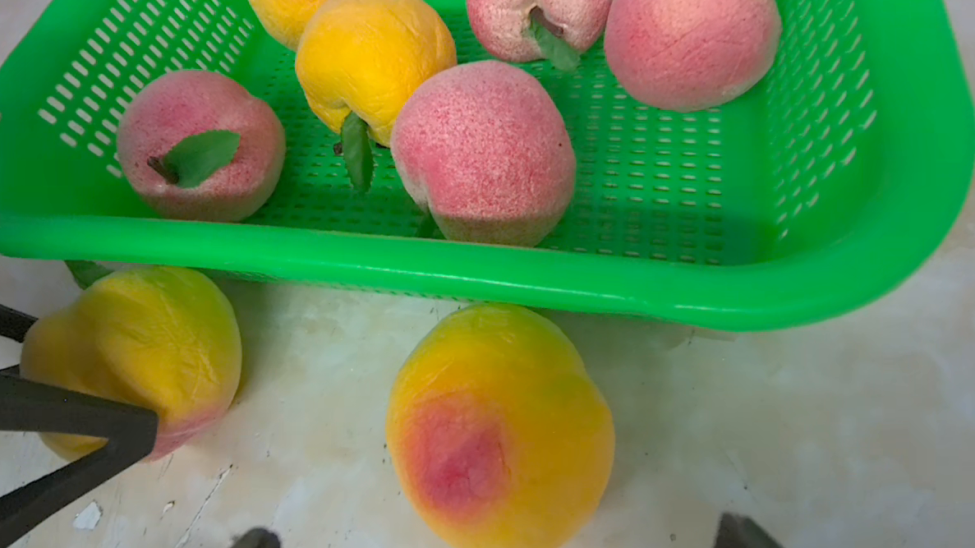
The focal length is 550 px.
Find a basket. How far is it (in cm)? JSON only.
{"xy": [495, 284], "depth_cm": 15.5}
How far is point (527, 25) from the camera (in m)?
0.286
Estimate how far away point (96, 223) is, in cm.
19.8
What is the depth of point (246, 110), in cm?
27.5
